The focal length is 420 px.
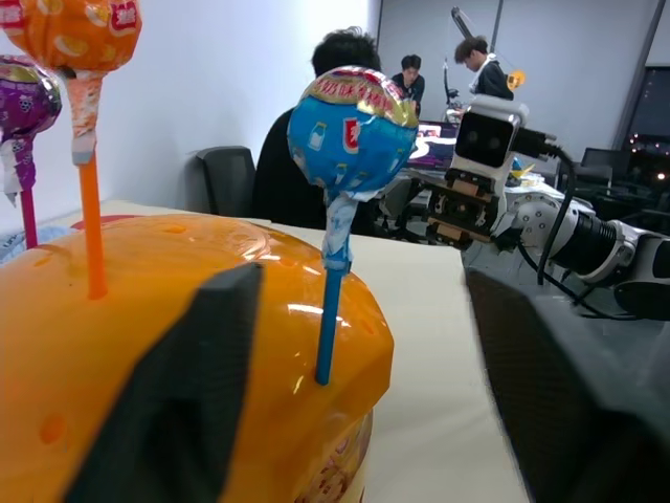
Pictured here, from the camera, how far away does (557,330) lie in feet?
0.232

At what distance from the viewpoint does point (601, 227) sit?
0.380m

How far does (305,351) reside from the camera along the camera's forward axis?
0.136 m

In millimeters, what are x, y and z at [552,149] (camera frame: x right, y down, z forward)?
(165, -79, 311)

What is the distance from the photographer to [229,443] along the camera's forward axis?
7.8 centimetres

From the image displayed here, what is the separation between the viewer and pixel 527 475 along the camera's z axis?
0.077 metres

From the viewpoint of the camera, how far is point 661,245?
36.0cm

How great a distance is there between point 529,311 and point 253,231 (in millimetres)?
143

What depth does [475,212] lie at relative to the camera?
334 millimetres

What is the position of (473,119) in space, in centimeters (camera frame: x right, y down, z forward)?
(10.6, -10.3, 31.6)

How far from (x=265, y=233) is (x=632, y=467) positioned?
0.532 feet

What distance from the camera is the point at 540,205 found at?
373 millimetres

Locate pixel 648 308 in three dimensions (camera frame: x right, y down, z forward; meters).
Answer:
(0.282, 0.050, 0.366)

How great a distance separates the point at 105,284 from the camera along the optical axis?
4.85 inches

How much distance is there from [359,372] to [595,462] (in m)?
0.084

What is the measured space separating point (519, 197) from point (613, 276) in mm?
117

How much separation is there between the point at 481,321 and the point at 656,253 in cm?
36.3
